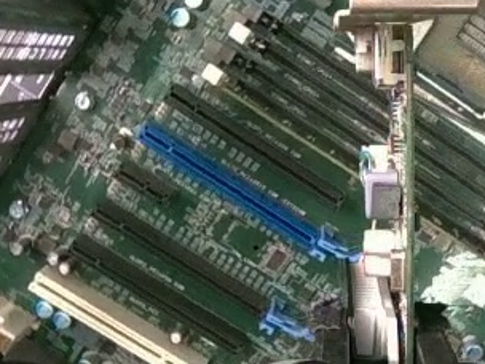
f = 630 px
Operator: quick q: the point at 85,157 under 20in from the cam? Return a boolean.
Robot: true
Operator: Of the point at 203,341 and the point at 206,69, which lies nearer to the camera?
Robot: the point at 206,69
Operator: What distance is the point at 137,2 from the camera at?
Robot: 10.9in
